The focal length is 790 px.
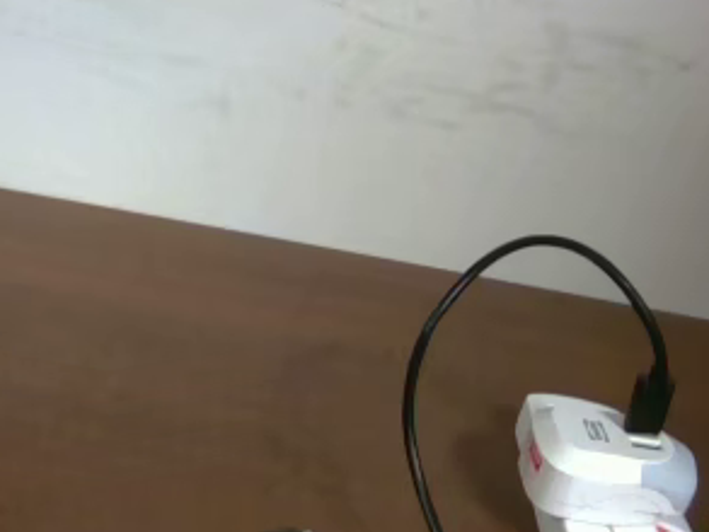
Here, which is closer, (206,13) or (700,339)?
(206,13)

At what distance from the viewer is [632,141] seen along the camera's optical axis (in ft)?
1.974

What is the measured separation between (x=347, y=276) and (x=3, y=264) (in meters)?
0.246

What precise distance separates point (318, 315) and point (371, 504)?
0.592 ft

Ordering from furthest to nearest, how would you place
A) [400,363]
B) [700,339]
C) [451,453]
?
[700,339] → [400,363] → [451,453]

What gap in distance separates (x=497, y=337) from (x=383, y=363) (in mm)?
105

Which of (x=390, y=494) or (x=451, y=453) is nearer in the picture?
(x=390, y=494)

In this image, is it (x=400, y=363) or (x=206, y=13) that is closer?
(x=400, y=363)

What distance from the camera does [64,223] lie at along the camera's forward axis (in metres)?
0.578

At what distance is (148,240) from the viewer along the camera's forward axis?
0.581m

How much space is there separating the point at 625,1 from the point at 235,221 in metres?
0.315

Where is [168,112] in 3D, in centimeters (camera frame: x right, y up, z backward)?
(-14.2, 11.6, -59.1)

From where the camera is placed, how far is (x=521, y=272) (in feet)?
2.132

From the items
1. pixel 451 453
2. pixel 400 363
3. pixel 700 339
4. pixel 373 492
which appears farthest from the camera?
pixel 700 339

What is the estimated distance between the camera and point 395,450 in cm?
41.2

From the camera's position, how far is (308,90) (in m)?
0.585

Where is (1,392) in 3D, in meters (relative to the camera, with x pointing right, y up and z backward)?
(-0.181, -0.065, -0.381)

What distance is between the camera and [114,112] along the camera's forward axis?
0.590 meters

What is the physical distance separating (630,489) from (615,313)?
0.303 m

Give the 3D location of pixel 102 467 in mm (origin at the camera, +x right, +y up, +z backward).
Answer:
(-117, -94, -350)

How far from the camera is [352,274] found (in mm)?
600

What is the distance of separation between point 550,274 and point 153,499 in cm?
40.7

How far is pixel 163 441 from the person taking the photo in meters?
0.376
